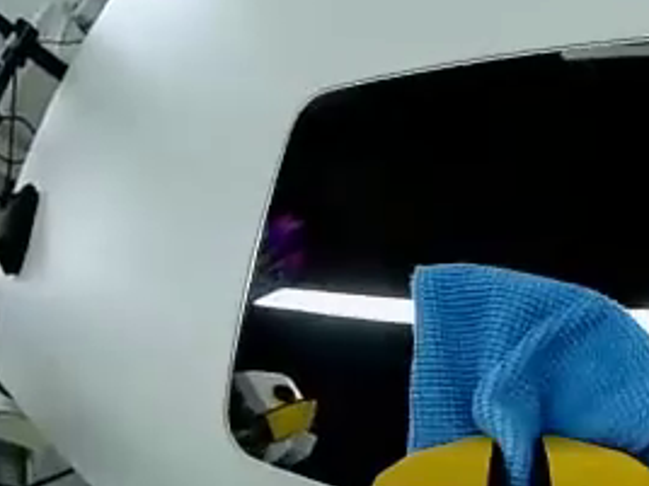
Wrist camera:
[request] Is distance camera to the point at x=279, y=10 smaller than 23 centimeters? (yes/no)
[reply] No.
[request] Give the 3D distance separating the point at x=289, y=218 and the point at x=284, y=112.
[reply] 6.7 centimeters.
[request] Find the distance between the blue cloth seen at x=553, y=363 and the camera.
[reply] 10.5 centimeters.
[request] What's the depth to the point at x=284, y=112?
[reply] 25.5 centimeters.
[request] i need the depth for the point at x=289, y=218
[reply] 21.7 centimeters.
